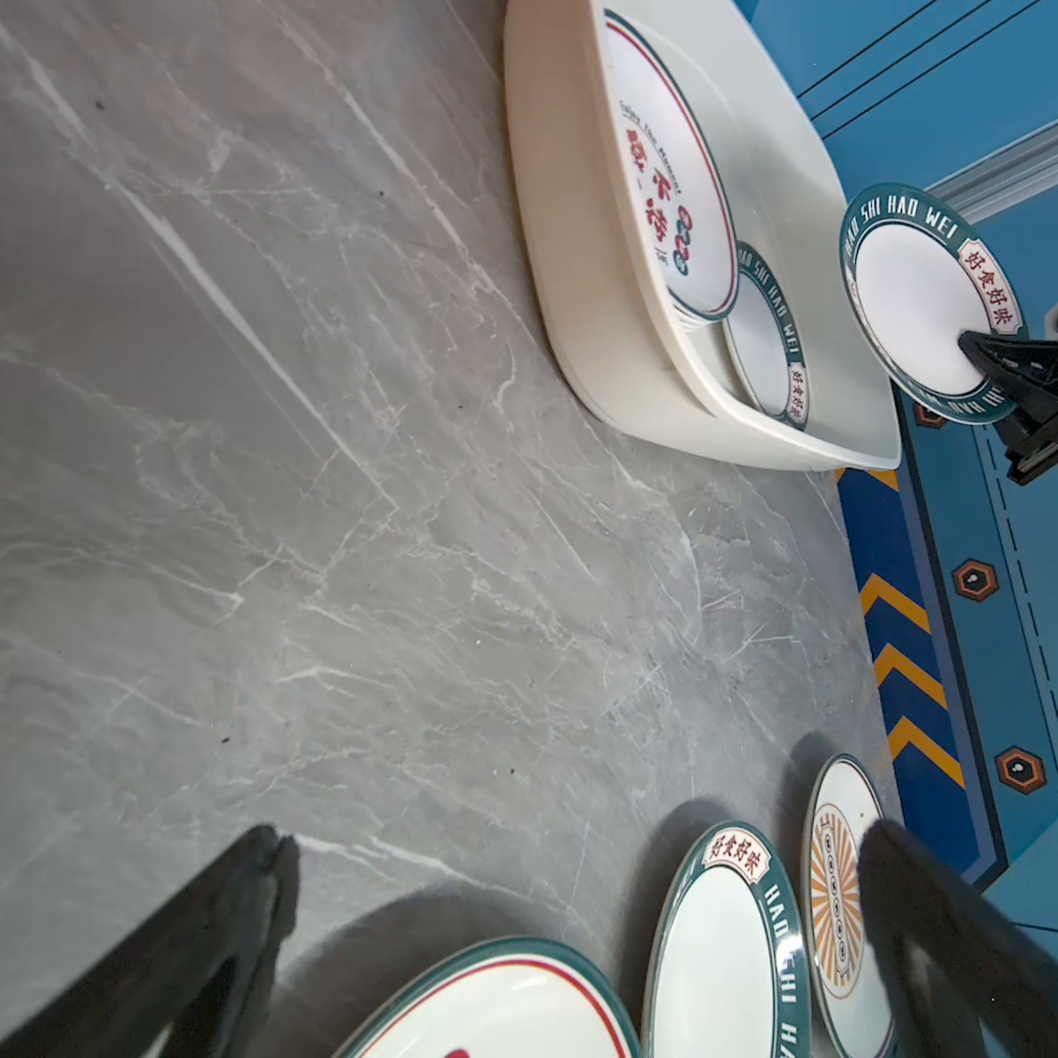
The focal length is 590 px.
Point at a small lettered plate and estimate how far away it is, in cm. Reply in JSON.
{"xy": [928, 288], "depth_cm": 44.2}
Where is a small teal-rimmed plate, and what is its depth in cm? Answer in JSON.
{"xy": [517, 997], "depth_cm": 22.5}
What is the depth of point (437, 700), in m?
0.242
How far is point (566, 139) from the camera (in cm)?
29.1
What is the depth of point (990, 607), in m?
0.680
